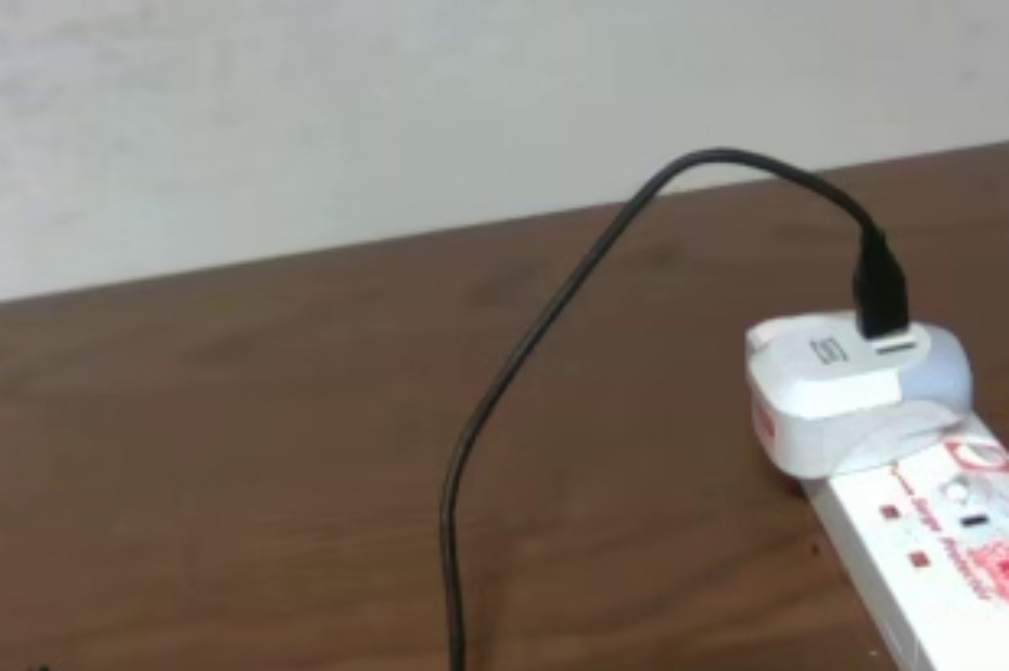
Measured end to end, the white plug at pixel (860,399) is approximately 7.0 cm.
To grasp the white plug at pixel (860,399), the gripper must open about 4.9 cm.
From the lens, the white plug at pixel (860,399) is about 33.6 cm away.
